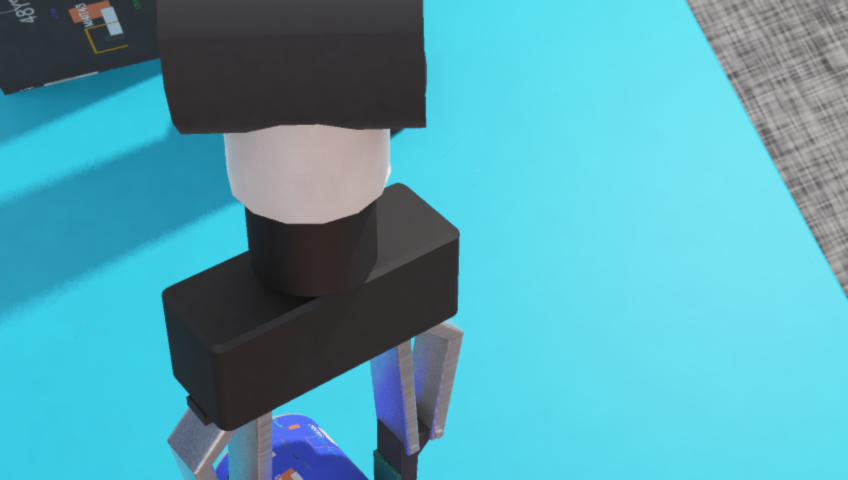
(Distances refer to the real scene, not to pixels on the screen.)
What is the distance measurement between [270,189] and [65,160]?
25.77 inches

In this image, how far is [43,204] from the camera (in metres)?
1.154

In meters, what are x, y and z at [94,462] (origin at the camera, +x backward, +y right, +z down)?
(-1.081, -0.234, 0.158)

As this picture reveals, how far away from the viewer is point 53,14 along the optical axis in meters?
1.102

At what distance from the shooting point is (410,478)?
72.3 cm

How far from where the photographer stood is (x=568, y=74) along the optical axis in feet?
3.901

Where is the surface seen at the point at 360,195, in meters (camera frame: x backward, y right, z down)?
(-0.560, -0.023, -0.016)

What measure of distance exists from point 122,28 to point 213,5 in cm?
67.0

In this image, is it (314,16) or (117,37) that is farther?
(117,37)

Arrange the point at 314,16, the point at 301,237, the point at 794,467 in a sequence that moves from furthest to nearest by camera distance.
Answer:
the point at 794,467 > the point at 301,237 > the point at 314,16

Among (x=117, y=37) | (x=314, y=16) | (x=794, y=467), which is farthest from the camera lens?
(x=117, y=37)

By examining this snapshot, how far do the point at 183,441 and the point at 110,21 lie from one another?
22.68 inches

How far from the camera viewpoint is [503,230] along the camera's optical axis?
114.2 cm

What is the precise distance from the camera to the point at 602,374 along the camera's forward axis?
110.0 cm

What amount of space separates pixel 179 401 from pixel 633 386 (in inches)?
12.91

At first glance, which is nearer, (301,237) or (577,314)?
(301,237)

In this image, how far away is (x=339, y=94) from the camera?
20.14 inches

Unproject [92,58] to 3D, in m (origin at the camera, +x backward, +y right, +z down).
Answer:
(-1.171, -0.256, -0.140)

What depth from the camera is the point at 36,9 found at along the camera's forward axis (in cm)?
109.0

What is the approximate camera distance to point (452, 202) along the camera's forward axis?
1150mm

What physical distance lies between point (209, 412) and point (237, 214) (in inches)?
21.83

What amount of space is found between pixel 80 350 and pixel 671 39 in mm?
514

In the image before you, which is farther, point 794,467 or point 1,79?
point 1,79
